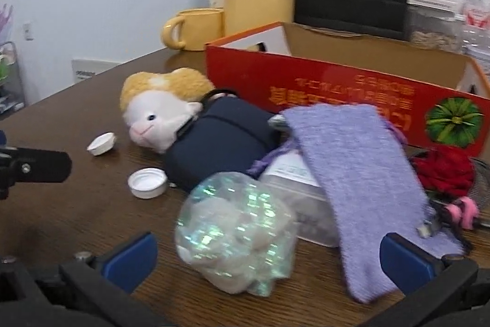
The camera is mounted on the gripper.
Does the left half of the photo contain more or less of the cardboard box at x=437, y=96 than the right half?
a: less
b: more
a

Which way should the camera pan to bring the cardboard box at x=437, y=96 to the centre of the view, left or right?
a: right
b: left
a

